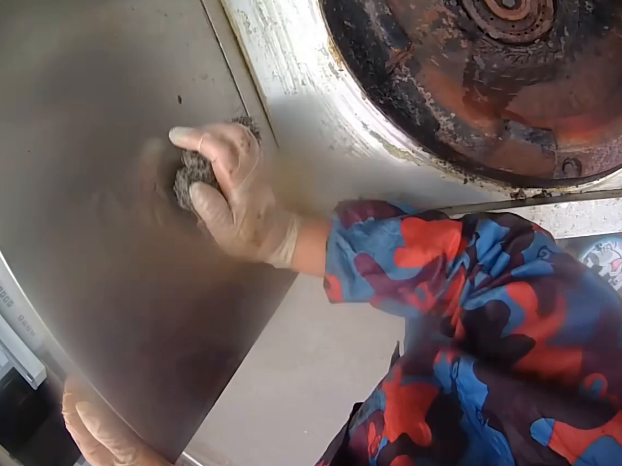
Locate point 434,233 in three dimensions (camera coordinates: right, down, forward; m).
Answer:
(0.107, -0.001, 0.280)

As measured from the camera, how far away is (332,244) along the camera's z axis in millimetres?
291

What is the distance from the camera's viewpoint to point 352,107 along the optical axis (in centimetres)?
37.9

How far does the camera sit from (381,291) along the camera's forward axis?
0.287m

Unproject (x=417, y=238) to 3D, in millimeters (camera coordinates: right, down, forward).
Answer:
(92, 4, 282)

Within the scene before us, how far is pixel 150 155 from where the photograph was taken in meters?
0.248

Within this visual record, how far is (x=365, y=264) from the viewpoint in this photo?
29.2 cm

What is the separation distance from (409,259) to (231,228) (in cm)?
14.7

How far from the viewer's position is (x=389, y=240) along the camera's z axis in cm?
29.3

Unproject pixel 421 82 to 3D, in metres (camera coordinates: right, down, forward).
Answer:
(0.102, -0.136, 0.272)

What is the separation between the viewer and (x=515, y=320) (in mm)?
199

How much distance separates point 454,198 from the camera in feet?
1.279

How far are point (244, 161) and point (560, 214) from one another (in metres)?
0.348

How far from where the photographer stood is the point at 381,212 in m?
0.321
